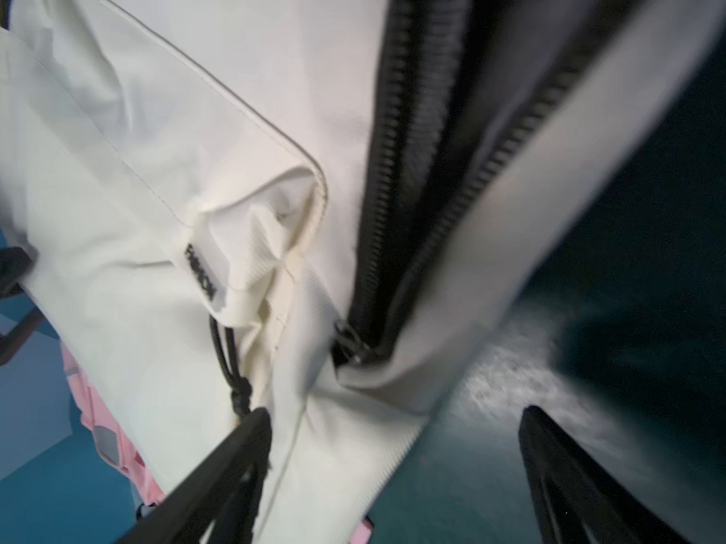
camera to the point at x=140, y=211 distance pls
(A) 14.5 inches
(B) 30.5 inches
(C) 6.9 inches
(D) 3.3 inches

C

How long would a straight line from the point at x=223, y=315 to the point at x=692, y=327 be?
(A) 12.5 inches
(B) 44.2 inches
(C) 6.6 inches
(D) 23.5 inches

C

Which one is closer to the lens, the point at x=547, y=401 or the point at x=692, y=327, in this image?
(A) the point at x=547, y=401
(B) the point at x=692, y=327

B

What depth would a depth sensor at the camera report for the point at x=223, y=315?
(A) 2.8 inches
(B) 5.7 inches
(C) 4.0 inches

B

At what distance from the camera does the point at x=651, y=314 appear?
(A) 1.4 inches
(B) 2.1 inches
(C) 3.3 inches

C

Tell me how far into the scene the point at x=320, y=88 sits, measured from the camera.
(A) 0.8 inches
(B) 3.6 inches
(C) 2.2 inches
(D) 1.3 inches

B

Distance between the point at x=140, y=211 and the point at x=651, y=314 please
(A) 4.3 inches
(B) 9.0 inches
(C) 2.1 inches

B

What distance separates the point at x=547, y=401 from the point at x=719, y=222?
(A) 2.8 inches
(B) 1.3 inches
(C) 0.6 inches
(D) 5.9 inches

A

